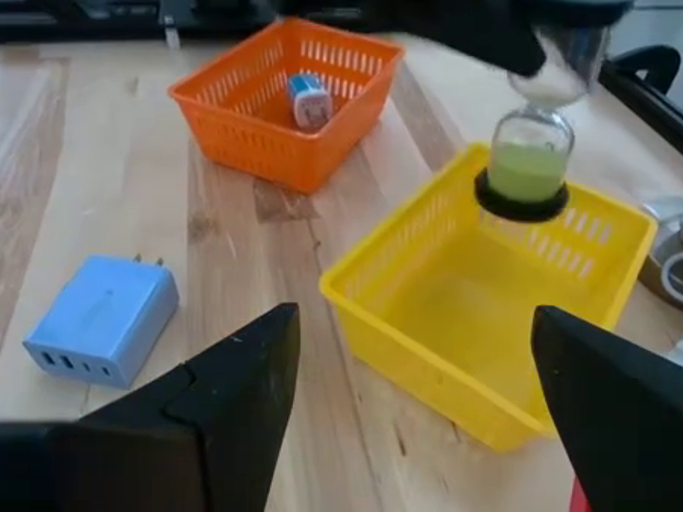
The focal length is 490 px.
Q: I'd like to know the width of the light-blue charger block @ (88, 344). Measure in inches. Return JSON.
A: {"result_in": 2}
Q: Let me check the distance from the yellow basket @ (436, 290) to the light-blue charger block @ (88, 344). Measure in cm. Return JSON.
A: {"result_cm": 18}
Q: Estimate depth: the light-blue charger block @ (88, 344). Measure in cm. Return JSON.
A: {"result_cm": 22}
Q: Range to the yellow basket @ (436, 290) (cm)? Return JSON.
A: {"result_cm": 29}
